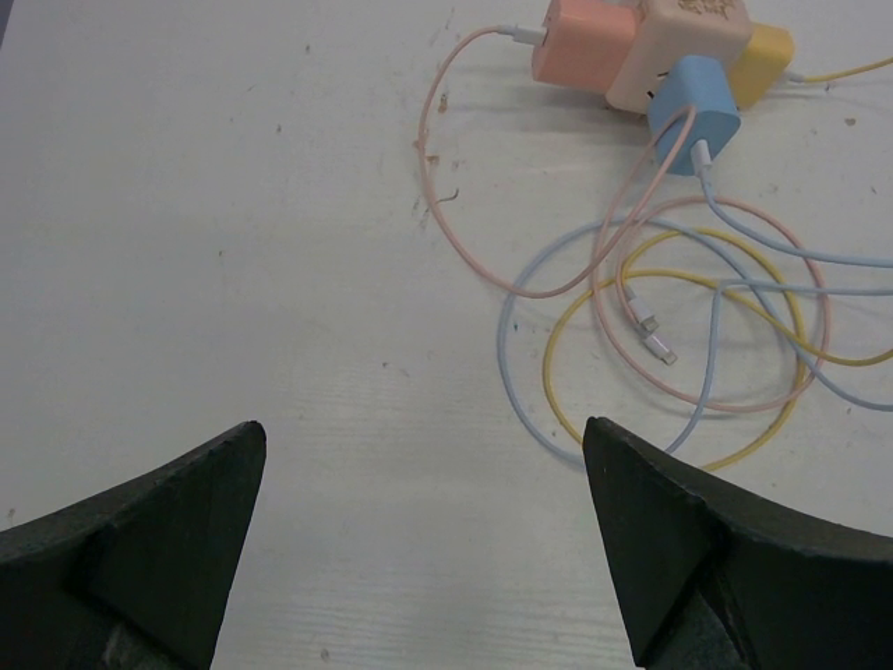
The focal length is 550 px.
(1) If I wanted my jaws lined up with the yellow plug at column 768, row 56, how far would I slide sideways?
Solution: right 18.4 centimetres
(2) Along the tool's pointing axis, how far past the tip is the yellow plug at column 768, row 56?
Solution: 23.6 centimetres
